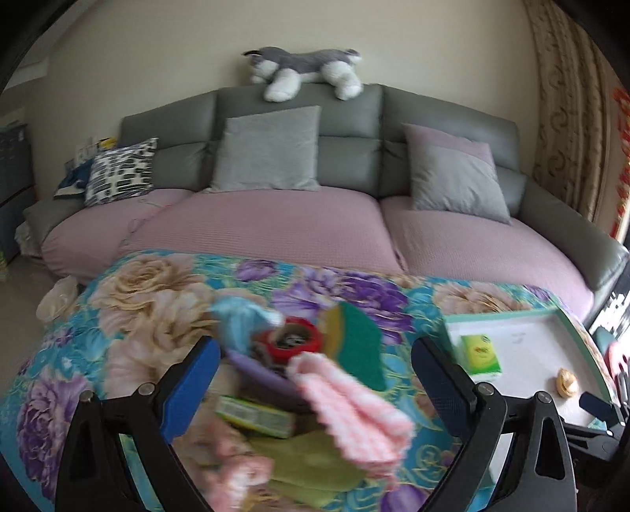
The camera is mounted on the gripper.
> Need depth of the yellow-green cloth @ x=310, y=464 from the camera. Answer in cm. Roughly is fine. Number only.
15
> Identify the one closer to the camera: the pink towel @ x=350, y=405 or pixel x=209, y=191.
pink towel @ x=350, y=405
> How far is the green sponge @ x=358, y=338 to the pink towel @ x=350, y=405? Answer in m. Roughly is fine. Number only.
0.08
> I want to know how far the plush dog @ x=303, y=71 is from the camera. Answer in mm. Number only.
819
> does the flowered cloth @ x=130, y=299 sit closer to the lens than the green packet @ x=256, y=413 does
no
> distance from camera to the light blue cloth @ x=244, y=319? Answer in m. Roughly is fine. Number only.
0.21
